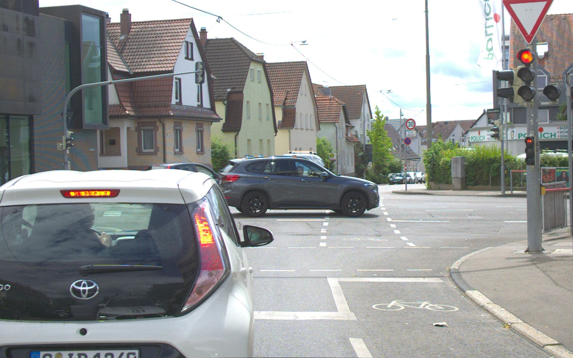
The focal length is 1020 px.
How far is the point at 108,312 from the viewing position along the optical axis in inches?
189

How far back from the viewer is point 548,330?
30.2ft

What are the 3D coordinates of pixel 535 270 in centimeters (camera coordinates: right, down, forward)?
(337, 126, 1370)

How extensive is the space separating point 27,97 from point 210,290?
139 feet

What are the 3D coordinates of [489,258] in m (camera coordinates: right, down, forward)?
(3.15, 1.28, 15.71)

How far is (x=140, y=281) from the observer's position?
4830mm

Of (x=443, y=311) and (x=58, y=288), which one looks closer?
(x=58, y=288)

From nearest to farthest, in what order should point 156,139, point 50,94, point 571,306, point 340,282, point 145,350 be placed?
point 145,350
point 571,306
point 340,282
point 50,94
point 156,139

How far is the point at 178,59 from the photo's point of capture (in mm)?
62942

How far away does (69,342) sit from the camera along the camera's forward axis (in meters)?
4.77

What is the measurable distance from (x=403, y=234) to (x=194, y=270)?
56.8 feet

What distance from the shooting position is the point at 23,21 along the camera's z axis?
4530 cm

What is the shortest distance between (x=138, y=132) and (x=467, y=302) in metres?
52.7

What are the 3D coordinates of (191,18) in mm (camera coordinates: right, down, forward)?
(-5998, -9978, 65520)

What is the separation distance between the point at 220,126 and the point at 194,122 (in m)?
10.4

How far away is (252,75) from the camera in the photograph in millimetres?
76490

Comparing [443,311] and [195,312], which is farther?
[443,311]

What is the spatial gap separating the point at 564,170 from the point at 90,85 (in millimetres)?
21512

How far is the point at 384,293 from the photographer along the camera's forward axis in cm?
1211

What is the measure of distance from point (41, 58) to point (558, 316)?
4031cm

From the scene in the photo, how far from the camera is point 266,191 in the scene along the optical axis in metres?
26.8

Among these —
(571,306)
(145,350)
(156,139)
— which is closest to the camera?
(145,350)

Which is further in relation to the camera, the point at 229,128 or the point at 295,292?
the point at 229,128
